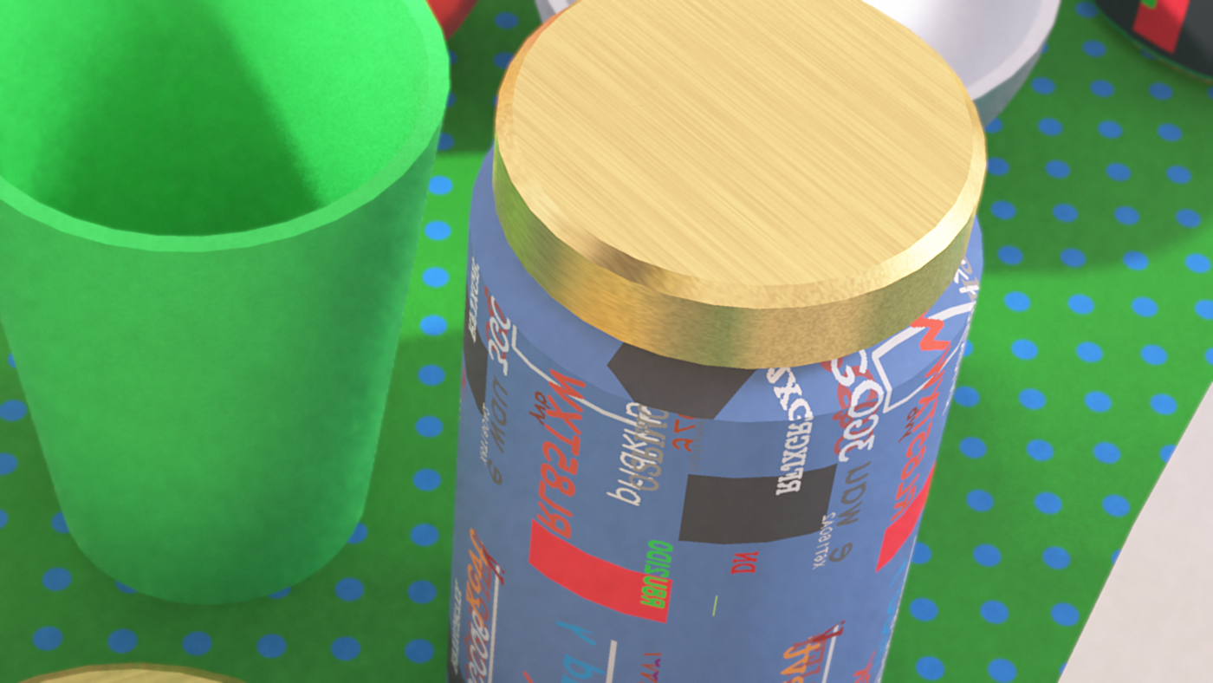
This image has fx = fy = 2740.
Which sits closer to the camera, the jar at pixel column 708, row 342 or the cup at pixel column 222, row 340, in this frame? The jar.
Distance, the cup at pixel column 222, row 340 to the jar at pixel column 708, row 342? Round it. 9cm.
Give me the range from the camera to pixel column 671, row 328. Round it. 34cm.
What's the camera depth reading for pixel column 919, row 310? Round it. 35cm.
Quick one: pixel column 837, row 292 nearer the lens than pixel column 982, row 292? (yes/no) Yes.
